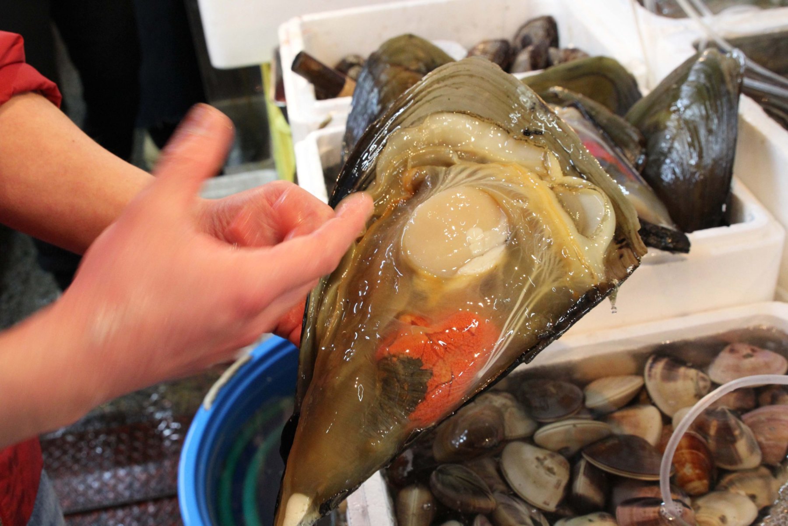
Edge to edge, the orange roe located at x=444, y=358 spans 2in.
The real-world width of the dark mussel shell located at x=693, y=137 is close to 4in.
Seen from the camera, the clam shell located at x=625, y=456 lies at a depth of 27in.
The photo places the dark mussel shell located at x=693, y=137 at a depth of 32in.
The distance between the lens and the orange roe located at x=444, y=358 is 21in.
